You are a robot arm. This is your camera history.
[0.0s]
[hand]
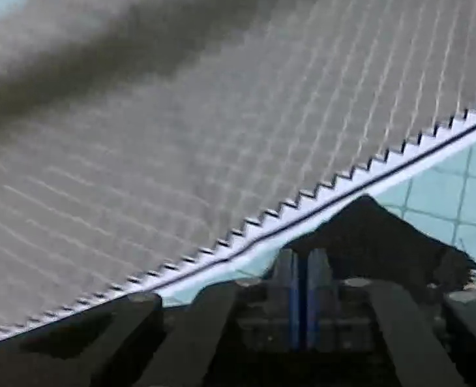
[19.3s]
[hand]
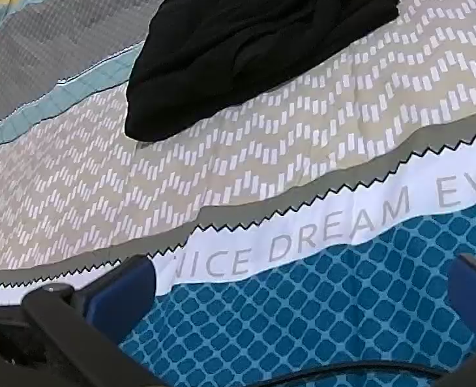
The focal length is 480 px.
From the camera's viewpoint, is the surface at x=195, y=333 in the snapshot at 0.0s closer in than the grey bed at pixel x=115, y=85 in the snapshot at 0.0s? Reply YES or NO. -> YES
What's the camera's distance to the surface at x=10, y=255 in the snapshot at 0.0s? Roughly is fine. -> 28 cm
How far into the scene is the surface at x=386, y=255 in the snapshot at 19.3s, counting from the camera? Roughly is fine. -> 25 cm
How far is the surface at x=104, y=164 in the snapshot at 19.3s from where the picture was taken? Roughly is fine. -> 50 cm
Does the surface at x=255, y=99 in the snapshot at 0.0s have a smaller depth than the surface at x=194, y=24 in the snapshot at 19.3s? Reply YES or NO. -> YES
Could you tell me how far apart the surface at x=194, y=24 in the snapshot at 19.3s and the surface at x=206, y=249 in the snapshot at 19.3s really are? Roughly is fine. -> 27 cm
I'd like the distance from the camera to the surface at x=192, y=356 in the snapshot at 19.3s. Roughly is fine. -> 28 cm
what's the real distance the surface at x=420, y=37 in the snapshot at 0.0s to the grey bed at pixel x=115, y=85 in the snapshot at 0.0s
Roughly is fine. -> 21 cm
